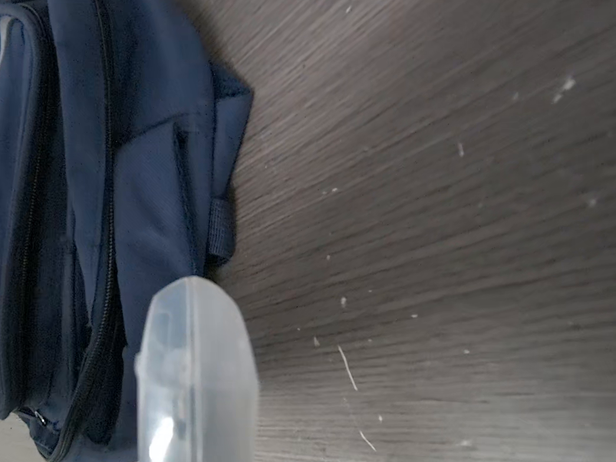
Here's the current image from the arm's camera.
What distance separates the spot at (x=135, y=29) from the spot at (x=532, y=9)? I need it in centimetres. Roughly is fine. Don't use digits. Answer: Fifteen centimetres
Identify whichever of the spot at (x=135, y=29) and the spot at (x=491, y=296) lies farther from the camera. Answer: The spot at (x=135, y=29)
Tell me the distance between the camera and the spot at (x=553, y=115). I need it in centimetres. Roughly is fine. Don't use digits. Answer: Thirteen centimetres
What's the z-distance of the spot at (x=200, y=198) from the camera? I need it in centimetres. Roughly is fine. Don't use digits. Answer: Seventeen centimetres
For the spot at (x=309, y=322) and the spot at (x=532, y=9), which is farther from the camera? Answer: The spot at (x=309, y=322)
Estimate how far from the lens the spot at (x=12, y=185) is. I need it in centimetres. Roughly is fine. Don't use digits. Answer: Sixteen centimetres
